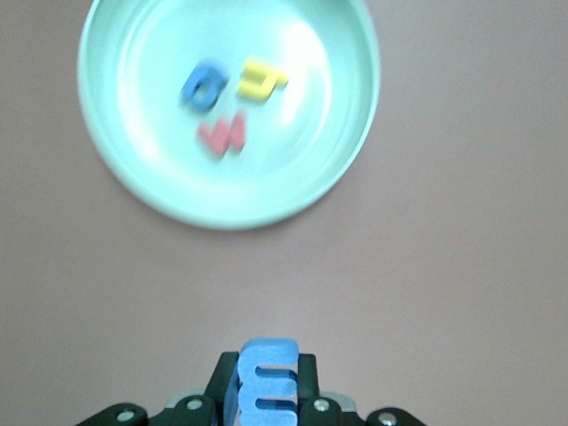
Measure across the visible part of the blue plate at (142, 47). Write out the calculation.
Actual size ~ 19.4 cm
Opposite edges: (83, 114), (373, 114)
Size in pixels = 373 - 83 = 290 px
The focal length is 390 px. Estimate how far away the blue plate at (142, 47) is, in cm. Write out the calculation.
Distance = focal length * actual size / size in pixels = 390 * 19.4 / 290 = 26.1 cm
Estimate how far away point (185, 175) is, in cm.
27.9
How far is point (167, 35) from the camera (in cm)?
27.1
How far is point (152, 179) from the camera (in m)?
0.27
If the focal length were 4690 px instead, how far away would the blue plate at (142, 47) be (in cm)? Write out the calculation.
Distance = focal length * actual size / size in pixels = 4690 * 19.4 / 290 = 313.7 cm
